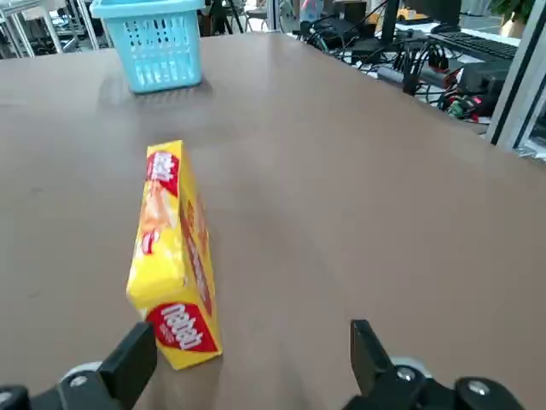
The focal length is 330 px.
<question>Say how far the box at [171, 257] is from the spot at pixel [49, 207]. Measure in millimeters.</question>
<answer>My estimate is 312 mm.</answer>
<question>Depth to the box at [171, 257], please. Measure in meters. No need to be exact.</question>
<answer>Looks like 0.21 m.</answer>
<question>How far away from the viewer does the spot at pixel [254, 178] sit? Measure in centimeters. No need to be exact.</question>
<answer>Maybe 46 cm.</answer>
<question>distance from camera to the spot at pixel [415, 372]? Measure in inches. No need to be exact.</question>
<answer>4 in from the camera.</answer>
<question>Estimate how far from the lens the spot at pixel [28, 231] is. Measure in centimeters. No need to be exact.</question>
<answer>Approximately 38 cm.</answer>
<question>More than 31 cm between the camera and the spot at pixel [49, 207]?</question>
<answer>yes</answer>
